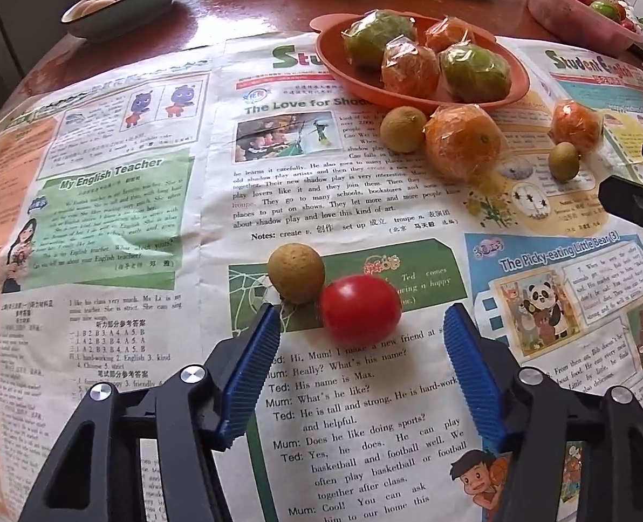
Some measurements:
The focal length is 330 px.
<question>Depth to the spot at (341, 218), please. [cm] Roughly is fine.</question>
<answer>16</answer>
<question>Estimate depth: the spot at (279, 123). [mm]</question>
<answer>188</answer>
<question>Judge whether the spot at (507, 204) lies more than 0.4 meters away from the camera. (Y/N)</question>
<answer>N</answer>
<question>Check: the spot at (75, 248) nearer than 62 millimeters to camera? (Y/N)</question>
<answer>N</answer>
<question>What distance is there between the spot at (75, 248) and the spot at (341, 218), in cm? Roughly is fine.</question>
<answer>15</answer>
